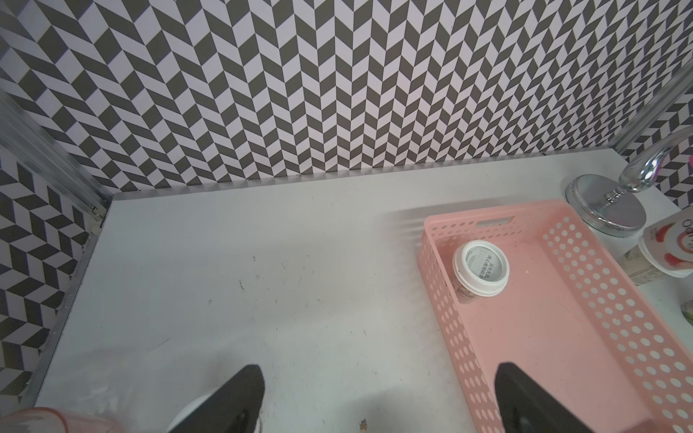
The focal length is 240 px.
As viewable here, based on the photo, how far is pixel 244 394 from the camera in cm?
8.4

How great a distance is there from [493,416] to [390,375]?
0.376ft

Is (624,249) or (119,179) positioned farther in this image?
(624,249)

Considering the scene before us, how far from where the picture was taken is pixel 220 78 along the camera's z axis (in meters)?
0.337

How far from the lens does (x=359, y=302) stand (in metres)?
0.350

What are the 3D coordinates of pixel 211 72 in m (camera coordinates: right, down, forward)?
(-0.209, -0.200, 0.328)

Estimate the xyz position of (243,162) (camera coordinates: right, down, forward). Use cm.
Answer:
(-22.1, -11.5, 44.1)

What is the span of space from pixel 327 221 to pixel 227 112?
21.9 cm

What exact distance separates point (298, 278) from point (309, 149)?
22.9cm

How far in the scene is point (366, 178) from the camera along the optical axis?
0.492 m

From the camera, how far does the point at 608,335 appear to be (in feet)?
1.142

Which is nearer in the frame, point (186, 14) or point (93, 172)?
point (186, 14)

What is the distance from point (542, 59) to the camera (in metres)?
0.431

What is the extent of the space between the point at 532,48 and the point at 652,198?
46.5 cm

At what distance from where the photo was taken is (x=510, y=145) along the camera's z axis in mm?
577

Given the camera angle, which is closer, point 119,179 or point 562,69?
point 119,179

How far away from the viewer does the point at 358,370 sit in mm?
303
